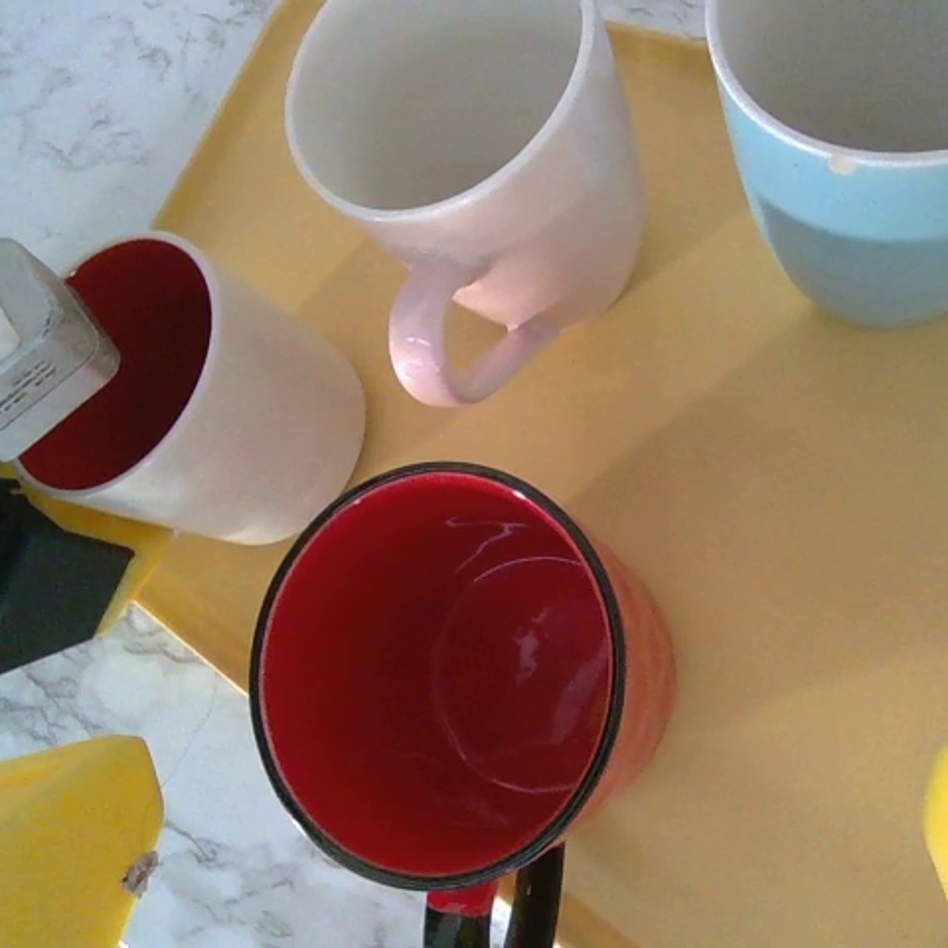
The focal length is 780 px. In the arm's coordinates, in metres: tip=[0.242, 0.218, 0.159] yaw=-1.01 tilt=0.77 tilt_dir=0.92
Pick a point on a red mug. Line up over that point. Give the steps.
Red mug: pixel (439, 674)
Where the gripper would land: (705, 738)
Error right in the image ≈ -0.080 m
Error up in the image ≈ 0.018 m
Image right, in the arm's axes = (cos(yaw), sin(yaw)) = (cos(-1.01), sin(-1.01)) = (0.532, -0.847)
Image up, in the arm's axes = (-sin(yaw), cos(yaw)) = (0.847, 0.532)
Move = error right · image right + error up · image up = -0.080 · (0.532, -0.847) + 0.018 · (0.847, 0.532) = (-0.027, 0.077) m
New position = tip + move = (0.242, 0.218) + (-0.027, 0.077) = (0.215, 0.295) m
Distance to move = √((-0.027)² + 0.077²) = 0.082 m
Lined up before the move (within 0.02 m)? 0.082 ≥ 0.02, so no
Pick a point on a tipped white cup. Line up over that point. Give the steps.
Tipped white cup: pixel (241, 425)
Where the gripper would land: (705, 738)
Error right in the image ≈ -0.116 m
Error up in the image ≈ 0.085 m
Image right, in the arm's axes = (cos(yaw), sin(yaw)) = (cos(-1.01), sin(-1.01)) = (0.532, -0.847)
Image up, in the arm's axes = (-sin(yaw), cos(yaw)) = (0.847, 0.532)
Move = error right · image right + error up · image up = -0.116 · (0.532, -0.847) + 0.085 · (0.847, 0.532) = (0.010, 0.143) m
New position = tip + move = (0.242, 0.218) + (0.010, 0.143) = (0.252, 0.361) m
Distance to move = √(0.010² + 0.143²) = 0.143 m
Lined up before the move (within 0.02 m)? 0.143 ≥ 0.02, so no
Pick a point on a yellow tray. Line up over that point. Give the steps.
Yellow tray: pixel (832, 514)
Where the gripper would land: (705, 738)
Error right in the image ≈ 0.041 m
Error up in the image ≈ 0.063 m
Image right, in the arm's axes = (cos(yaw), sin(yaw)) = (cos(-1.01), sin(-1.01)) = (0.532, -0.847)
Image up, in the arm's axes = (-sin(yaw), cos(yaw)) = (0.847, 0.532)
Move = error right · image right + error up · image up = 0.041 · (0.532, -0.847) + 0.063 · (0.847, 0.532) = (0.075, -0.001) m
New position = tip + move = (0.242, 0.218) + (0.075, -0.001) = (0.317, 0.217) m
Distance to move = √(0.075² + (-0.001)²) = 0.075 m
Lined up before the move (within 0.02 m)? 0.075 ≥ 0.02, so no
